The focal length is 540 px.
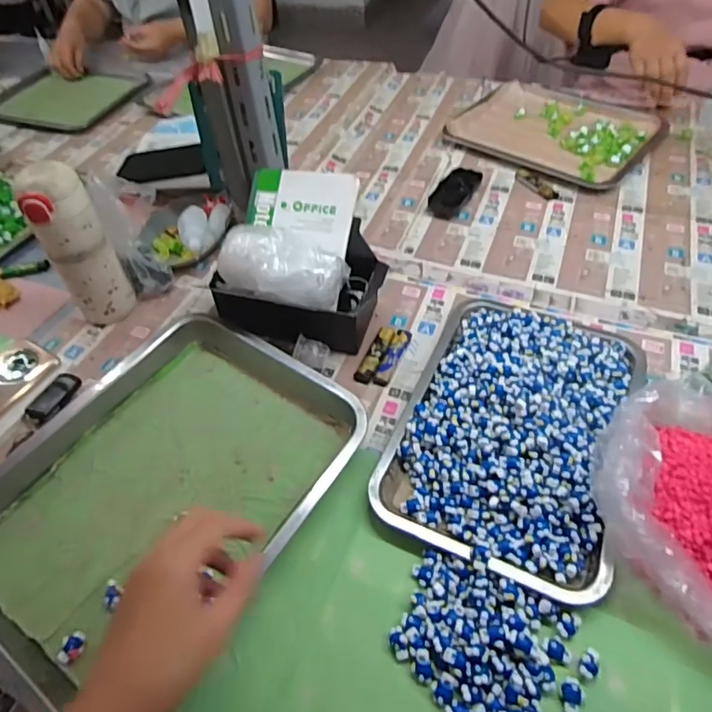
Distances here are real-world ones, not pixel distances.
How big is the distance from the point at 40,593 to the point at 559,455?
0.484 metres

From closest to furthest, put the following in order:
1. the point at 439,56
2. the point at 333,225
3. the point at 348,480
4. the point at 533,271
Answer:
the point at 348,480
the point at 333,225
the point at 533,271
the point at 439,56

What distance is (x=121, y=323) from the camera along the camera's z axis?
2.345 ft

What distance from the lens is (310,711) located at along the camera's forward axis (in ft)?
1.416

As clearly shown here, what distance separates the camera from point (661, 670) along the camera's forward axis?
433 millimetres

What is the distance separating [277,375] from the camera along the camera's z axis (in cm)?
61.8

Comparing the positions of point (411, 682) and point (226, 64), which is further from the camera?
point (226, 64)

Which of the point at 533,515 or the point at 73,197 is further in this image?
the point at 73,197

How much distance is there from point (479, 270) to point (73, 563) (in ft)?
1.905

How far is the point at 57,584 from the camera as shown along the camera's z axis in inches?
19.63

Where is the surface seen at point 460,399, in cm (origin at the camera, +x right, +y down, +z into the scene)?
(10.5, 4.2, 56.1)

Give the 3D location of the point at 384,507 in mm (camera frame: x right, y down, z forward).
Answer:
(25, 138, 516)

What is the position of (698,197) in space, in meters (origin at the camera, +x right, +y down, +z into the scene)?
(0.506, -0.236, 0.810)

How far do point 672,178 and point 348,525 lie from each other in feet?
2.426

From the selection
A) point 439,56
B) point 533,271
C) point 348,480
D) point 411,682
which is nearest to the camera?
point 411,682

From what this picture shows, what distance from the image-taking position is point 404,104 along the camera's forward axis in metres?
1.081

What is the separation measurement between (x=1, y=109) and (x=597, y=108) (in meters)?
1.343

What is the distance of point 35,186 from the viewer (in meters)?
0.546

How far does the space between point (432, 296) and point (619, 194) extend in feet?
1.193

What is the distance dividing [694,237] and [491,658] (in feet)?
2.050

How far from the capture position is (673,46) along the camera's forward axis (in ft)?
2.853

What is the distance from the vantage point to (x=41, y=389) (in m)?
0.629
